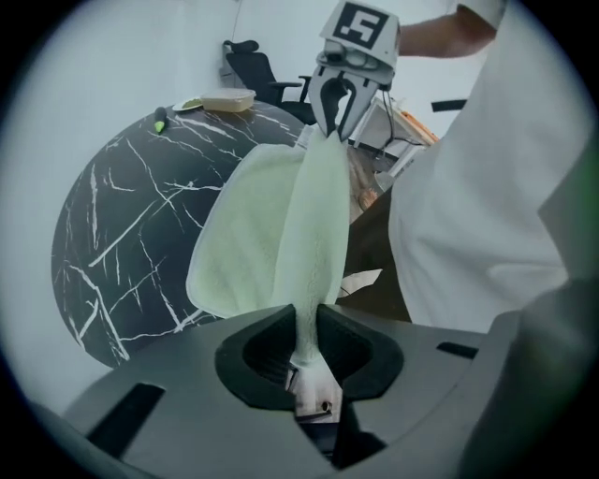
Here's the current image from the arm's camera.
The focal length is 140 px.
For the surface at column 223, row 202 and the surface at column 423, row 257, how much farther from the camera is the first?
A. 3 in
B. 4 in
A

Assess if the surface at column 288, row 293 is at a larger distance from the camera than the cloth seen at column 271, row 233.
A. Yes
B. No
B

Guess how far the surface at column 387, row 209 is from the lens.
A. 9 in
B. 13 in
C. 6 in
A

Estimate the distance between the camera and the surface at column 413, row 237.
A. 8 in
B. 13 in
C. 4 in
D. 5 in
D

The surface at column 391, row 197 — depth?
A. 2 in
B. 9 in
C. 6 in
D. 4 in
B

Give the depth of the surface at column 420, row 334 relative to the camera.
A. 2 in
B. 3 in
A

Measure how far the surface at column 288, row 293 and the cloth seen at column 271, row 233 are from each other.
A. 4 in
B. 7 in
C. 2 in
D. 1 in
A

